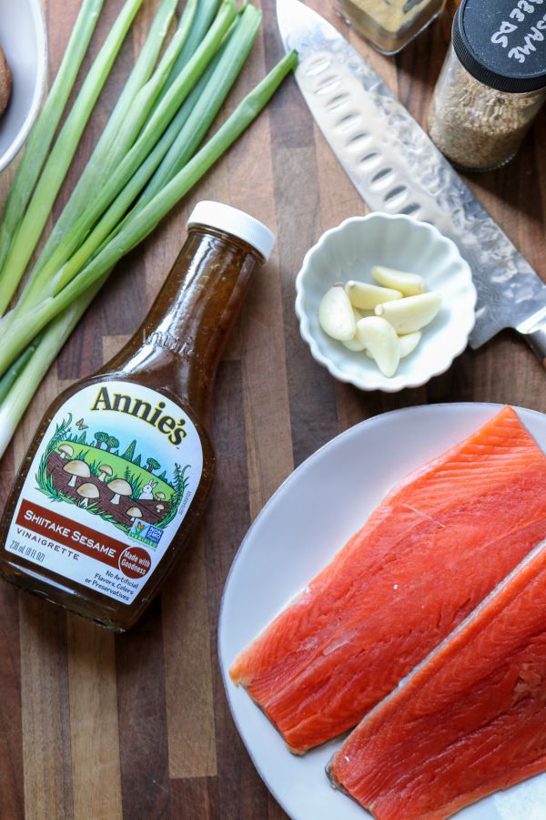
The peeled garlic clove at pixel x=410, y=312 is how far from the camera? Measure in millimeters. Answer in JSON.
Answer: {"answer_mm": 492}
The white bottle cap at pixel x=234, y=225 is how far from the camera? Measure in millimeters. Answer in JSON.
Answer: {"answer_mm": 481}
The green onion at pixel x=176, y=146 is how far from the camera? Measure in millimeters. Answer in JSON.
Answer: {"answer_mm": 512}
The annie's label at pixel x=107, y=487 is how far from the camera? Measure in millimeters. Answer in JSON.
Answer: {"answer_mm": 472}
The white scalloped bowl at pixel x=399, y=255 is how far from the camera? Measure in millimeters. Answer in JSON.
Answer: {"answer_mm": 511}
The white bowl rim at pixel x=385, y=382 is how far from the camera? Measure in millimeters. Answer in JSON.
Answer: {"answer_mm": 490}
